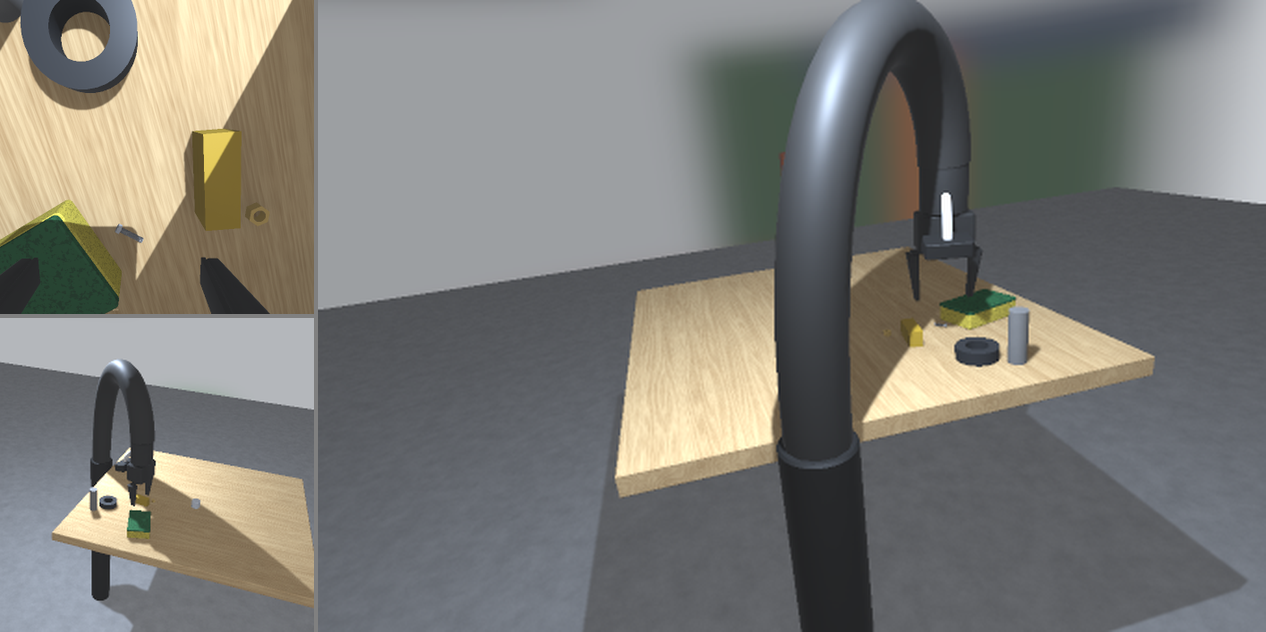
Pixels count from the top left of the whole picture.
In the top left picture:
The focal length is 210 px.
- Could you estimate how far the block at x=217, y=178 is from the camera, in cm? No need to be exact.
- Approximately 12 centimetres.
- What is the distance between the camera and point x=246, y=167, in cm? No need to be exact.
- Roughly 15 centimetres from the viewpoint.
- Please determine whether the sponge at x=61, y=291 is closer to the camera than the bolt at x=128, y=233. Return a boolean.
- true
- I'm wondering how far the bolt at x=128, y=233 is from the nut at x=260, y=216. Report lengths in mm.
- 94 millimetres
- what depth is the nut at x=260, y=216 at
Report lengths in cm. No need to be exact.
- Approximately 16 centimetres.
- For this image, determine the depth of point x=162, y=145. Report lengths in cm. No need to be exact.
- Looks like 14 centimetres.
